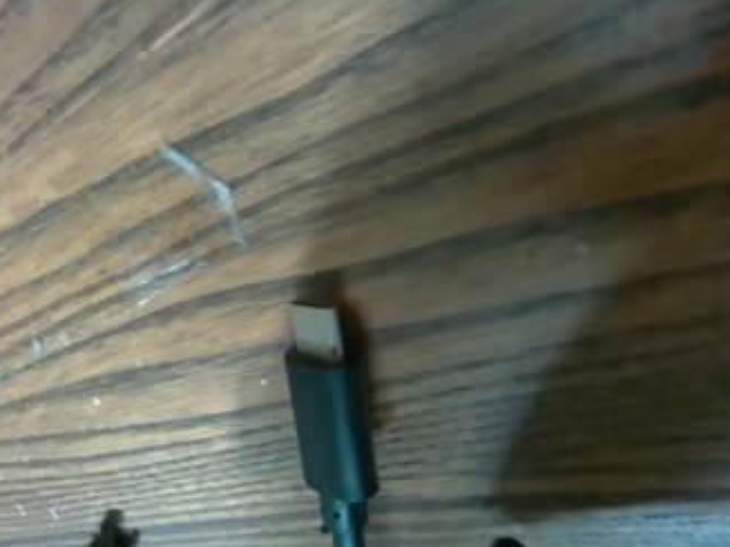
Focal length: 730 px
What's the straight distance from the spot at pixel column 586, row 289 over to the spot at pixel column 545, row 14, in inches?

Roughly 1.1in.

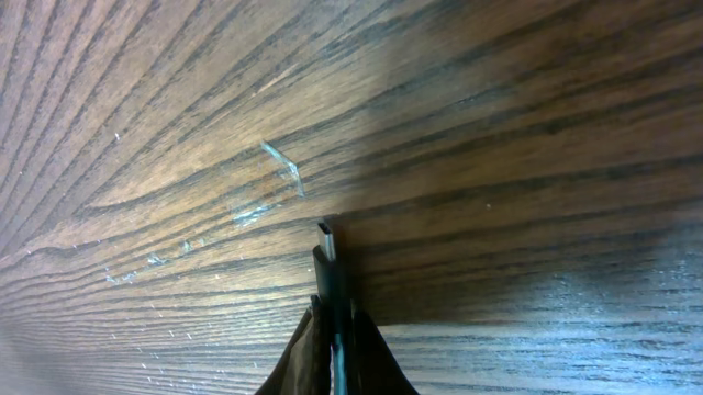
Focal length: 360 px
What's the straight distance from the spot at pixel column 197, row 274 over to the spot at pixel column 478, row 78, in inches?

Roughly 4.4in.

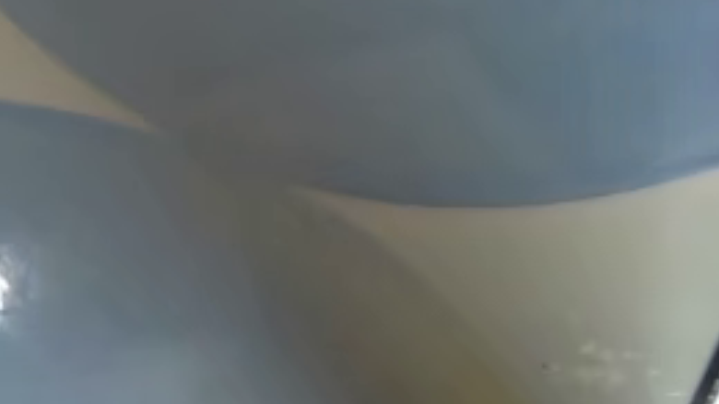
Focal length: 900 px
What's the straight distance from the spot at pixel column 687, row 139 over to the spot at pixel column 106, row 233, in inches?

Roughly 1.6in.

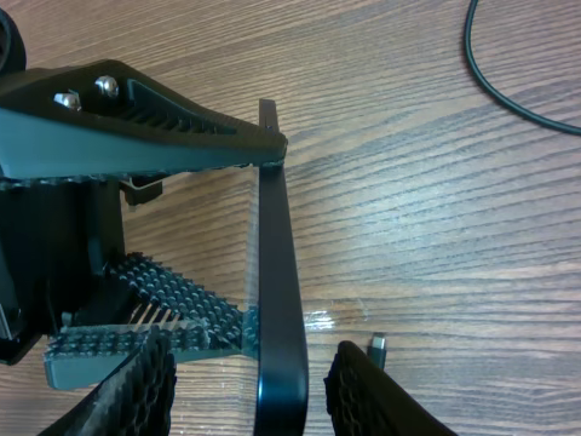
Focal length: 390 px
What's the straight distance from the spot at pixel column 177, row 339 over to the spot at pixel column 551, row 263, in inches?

Roughly 9.1in.

